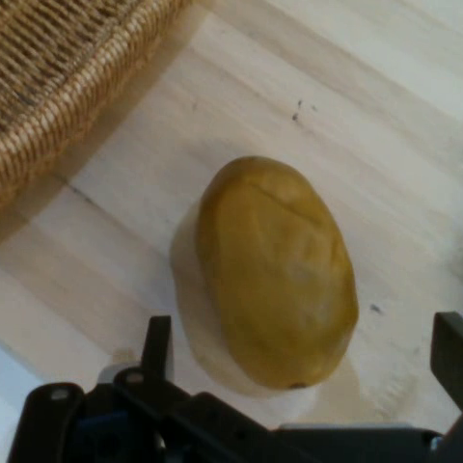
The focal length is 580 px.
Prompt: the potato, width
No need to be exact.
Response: about 2 inches

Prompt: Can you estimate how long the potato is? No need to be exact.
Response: about 3 inches

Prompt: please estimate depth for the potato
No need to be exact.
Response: about 8 inches

